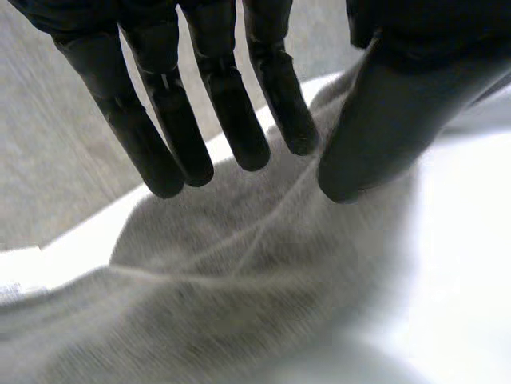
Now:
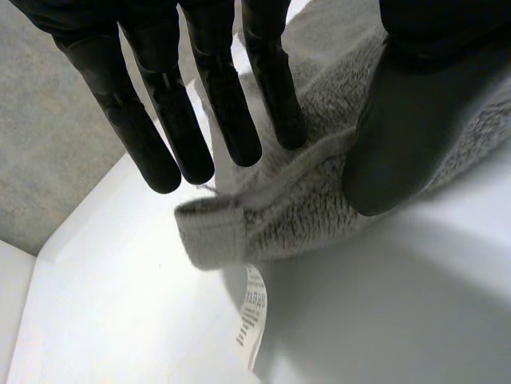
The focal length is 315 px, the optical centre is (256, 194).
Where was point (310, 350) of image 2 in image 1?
out of view
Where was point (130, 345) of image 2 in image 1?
out of view
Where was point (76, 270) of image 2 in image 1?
out of view
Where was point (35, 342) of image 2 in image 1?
out of view
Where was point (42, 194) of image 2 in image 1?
out of view
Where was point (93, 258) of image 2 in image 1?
out of view
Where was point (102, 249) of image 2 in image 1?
out of view
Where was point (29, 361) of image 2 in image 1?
out of view
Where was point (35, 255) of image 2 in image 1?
out of view
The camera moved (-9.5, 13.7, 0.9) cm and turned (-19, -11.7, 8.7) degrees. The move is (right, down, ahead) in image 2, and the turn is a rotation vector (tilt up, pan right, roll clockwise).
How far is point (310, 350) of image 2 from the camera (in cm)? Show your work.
Same point in image 1: out of view, so can't triangulate
Depth by eye ≈ 15.3 cm
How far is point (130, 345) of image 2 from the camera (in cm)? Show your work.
Same point in image 1: out of view, so can't triangulate
Depth by eye ≈ 25.0 cm
